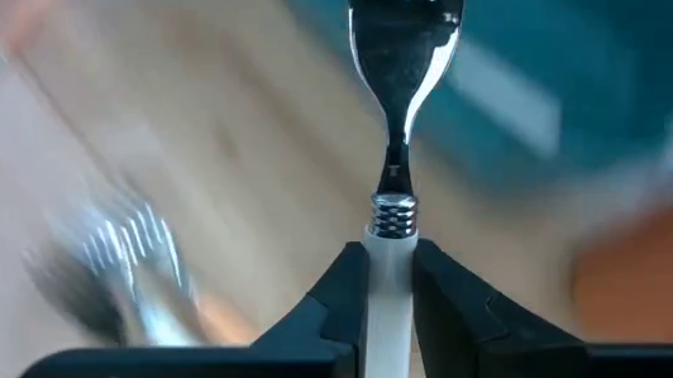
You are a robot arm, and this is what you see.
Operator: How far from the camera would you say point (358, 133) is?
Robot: 27.9cm
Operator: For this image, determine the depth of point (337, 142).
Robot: 27.8cm
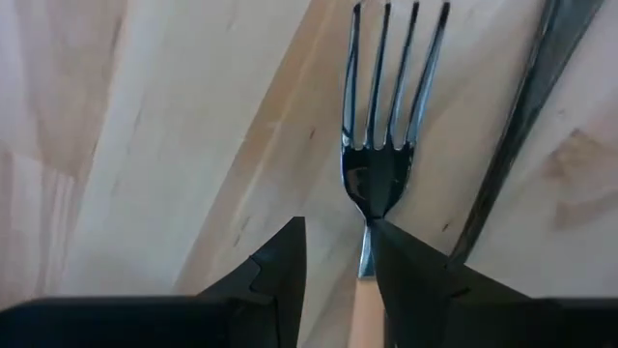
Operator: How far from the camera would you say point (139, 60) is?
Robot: 9.3cm
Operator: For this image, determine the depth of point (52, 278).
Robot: 13.4cm
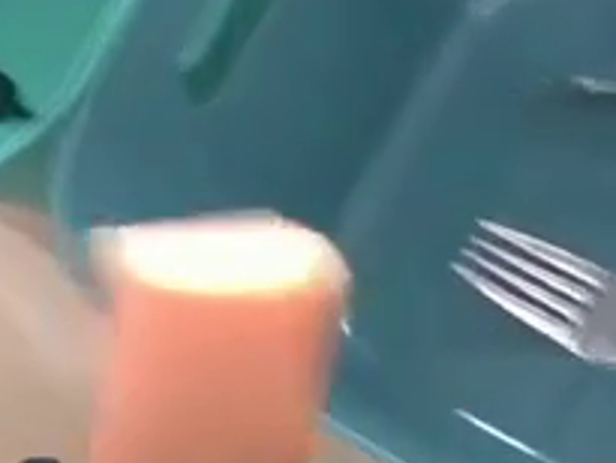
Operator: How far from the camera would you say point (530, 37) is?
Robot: 33.6cm
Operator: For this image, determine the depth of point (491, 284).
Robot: 30.2cm
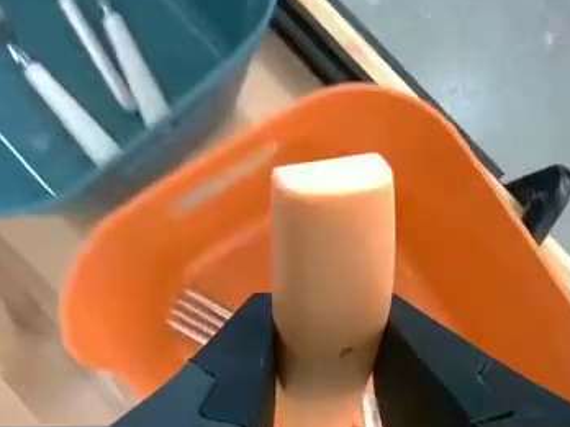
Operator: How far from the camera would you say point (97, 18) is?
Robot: 35.3cm
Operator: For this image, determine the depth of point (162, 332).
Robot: 31.4cm
